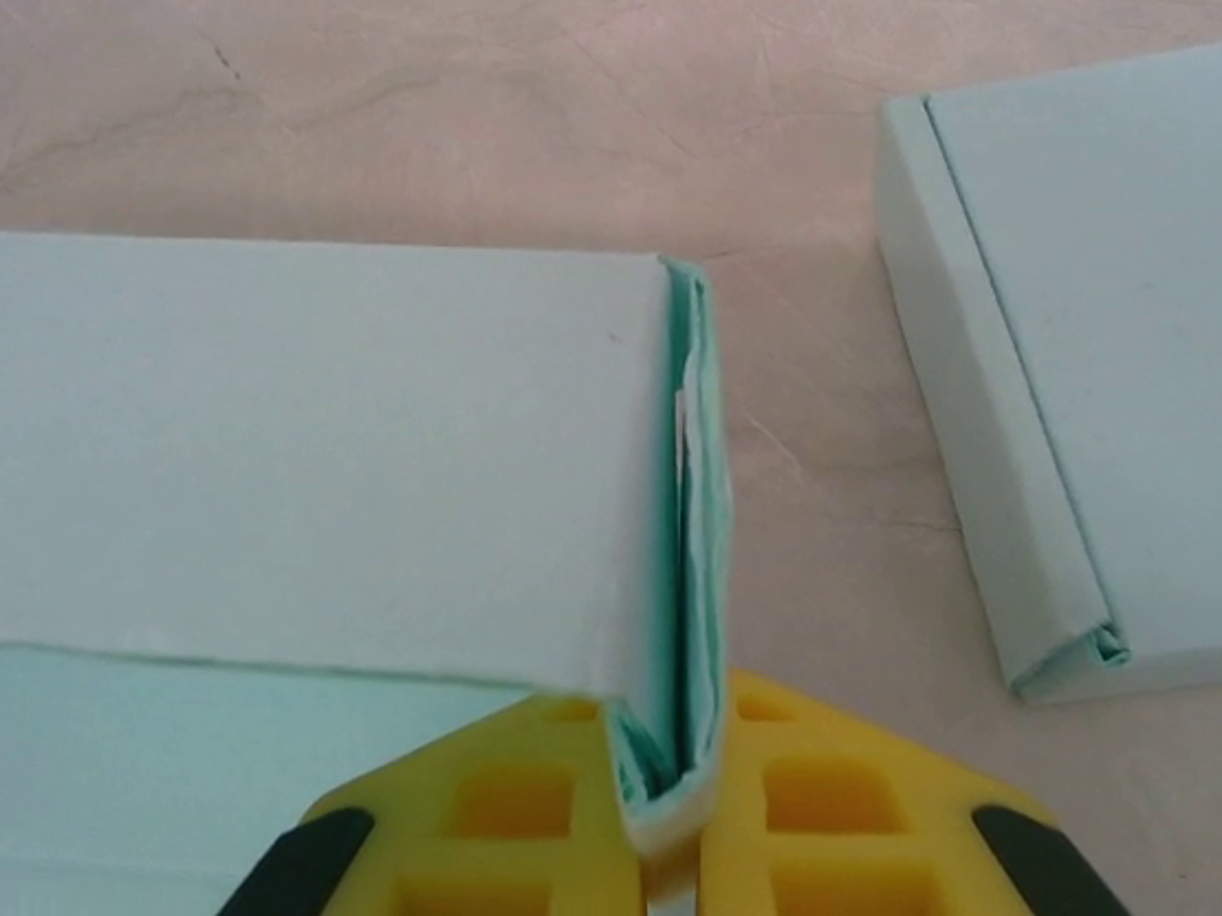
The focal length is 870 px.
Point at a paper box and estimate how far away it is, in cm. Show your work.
Location: (1128, 245)
Edges: (1117, 64), (1180, 684)
Size in pixels = sqrt((1180 - 1117)**2 + (684 - 64)**2) = 623 px
Actual size ~ 10.7 cm
Distance from the camera = focal length * actual size / size in pixels = 870 * 10.7 / 623 = 14.9 cm
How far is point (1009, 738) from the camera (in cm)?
14.5
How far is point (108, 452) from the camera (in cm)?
6.3
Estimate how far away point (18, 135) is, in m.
0.25
